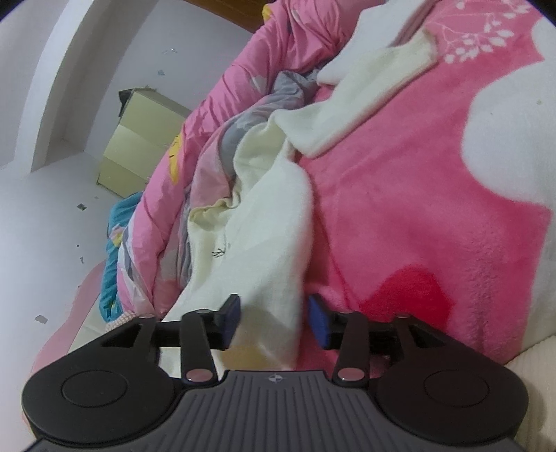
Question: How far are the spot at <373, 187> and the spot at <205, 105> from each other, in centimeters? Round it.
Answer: 64

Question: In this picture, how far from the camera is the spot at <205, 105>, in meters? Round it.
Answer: 0.65

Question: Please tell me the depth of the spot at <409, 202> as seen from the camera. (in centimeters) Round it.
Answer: 14

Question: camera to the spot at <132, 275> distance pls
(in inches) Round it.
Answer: 27

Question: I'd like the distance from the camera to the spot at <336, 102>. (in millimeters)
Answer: 331

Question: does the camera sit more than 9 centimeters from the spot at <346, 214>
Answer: Yes.

